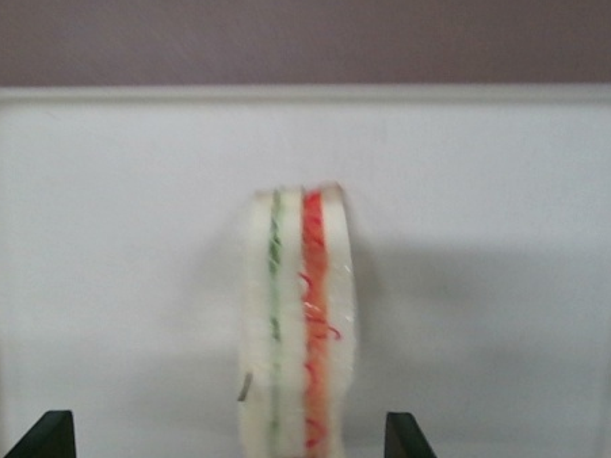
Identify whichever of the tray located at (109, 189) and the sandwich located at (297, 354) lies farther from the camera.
The tray

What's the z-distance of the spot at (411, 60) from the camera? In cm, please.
Around 27.6cm

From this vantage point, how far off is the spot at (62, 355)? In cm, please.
Around 30.1cm

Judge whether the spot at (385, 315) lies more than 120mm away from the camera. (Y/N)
Y

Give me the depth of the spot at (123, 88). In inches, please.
Around 10.9in

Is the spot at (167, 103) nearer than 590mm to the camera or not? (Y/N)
Y

